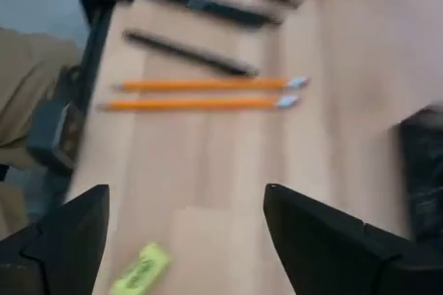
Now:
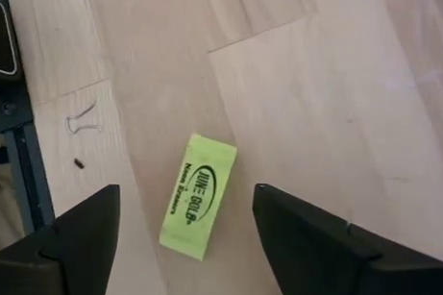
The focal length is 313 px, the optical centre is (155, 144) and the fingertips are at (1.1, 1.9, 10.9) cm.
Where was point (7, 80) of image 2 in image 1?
[68, 168]
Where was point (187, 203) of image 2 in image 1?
[131, 277]
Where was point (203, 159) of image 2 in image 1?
[148, 257]
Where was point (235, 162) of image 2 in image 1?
[166, 266]
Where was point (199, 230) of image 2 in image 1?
[133, 293]
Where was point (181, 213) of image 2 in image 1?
[125, 281]
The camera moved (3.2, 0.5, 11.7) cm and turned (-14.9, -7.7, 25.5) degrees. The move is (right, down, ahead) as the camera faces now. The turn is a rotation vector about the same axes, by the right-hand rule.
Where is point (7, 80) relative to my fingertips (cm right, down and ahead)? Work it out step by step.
In image 1: (68, 168)
Lens distortion: small
Corrected for the turn = (68, 168) rotated by (14.9, 7.7, -25.5) degrees = (111, 114)
Parallax in x = 111 - 7 = 104 px
Pixels from centre = 111 - 155 = -44 px
Depth = (focal length * move right - pixels from centre * move ahead) / parallax = (313 * 3.2 - (-44) * 11.7) / 104 = (1001.6 - (-514.8)) / 104 = 1516.4 / 104 = 14.6 cm
Right of the camera = (x - centre x) * depth / focal length = (7 - 155) * 14.6 / 313 = -6.9 cm
Down from the camera = (y - centre y) * depth / focal length = (80 - 144) * 14.6 / 313 = -3.0 cm
From the fingertips = (right, down, depth) - fingertips = (-6.9, -3.0, 14.6) - (1.1, 1.9, 10.9) = (-8.0, -4.9, 3.7) cm
Would closing now pinch that exact spot? no
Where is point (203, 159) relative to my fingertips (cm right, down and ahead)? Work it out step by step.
In image 1: (148, 257)
Lens distortion: small, but the point shifts too little to triangulate reliably
Depth by eye ~ 12.6 cm
Right of the camera = (x - centre x) * depth / focal length = (203 - 155) * 12.6 / 313 = 1.9 cm
Down from the camera = (y - centre y) * depth / focal length = (159 - 144) * 12.6 / 313 = 0.6 cm
From the fingertips = (right, down, depth) - fingertips = (1.9, 0.6, 12.6) - (1.1, 1.9, 10.9) = (0.8, -1.3, 1.7) cm
Would closing now pinch that exact spot? no
